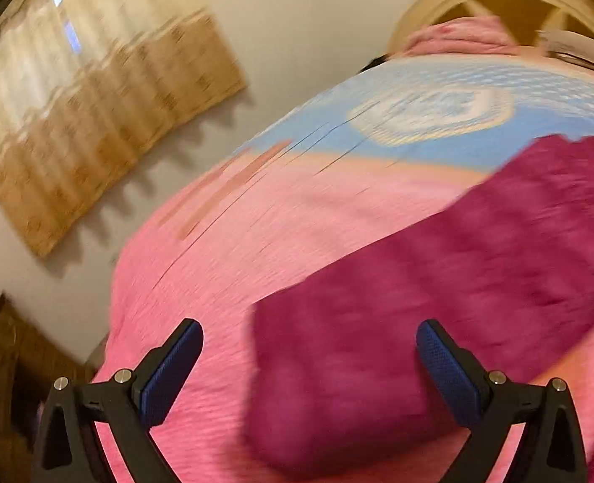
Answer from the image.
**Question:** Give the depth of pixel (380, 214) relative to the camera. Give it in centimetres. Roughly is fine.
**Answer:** 22

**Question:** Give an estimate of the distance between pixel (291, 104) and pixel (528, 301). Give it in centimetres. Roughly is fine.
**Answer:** 173

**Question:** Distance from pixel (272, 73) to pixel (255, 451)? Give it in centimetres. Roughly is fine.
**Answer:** 173

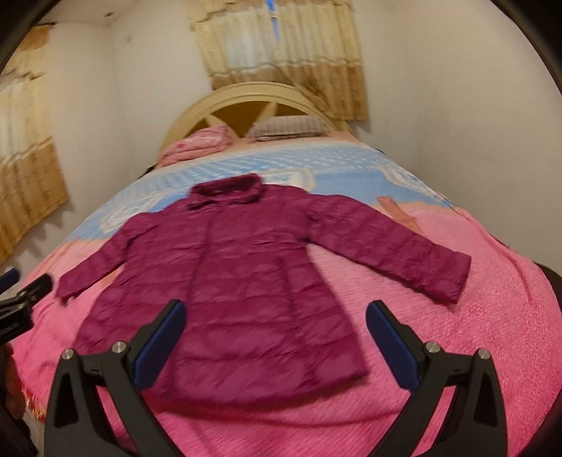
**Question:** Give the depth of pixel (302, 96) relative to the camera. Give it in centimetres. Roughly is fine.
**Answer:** 153

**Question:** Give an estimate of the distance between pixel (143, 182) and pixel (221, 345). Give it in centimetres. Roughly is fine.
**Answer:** 128

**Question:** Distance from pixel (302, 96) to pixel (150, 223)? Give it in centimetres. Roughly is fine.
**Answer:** 166

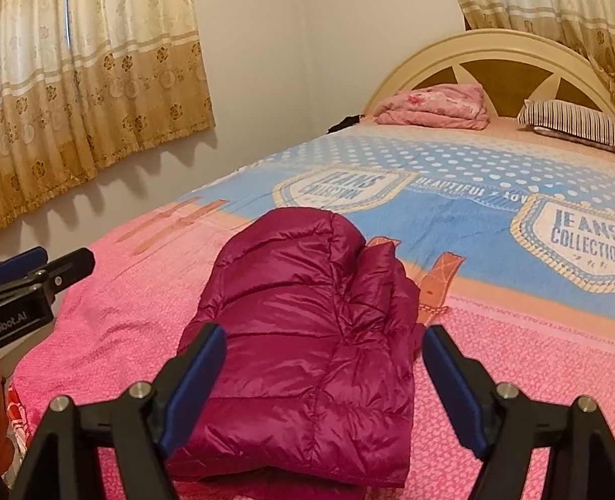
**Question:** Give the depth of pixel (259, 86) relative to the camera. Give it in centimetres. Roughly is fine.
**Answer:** 180

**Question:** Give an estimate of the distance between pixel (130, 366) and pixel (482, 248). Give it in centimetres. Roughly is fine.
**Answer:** 53

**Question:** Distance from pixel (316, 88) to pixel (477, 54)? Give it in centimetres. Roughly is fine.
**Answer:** 123

